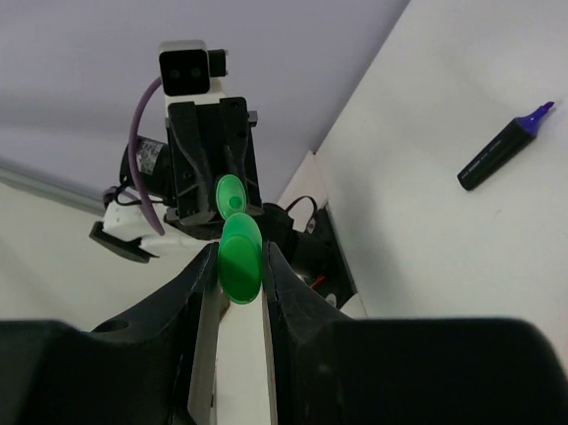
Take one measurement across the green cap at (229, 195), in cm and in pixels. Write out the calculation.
Physical size ~ 1.8 cm
Endpoints: (216, 200), (244, 191)
Apparent size = sqrt((244 - 216)**2 + (200 - 191)**2) = 29 px
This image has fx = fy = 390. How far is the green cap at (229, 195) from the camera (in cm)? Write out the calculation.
Distance = focal length * physical size / apparent size = 390 * 1.8 / 29 = 24.2 cm
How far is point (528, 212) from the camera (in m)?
0.310
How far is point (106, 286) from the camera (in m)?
0.964
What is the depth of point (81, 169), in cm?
78.8
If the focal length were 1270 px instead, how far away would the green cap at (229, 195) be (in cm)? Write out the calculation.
Distance = focal length * physical size / apparent size = 1270 * 1.8 / 29 = 78.8 cm
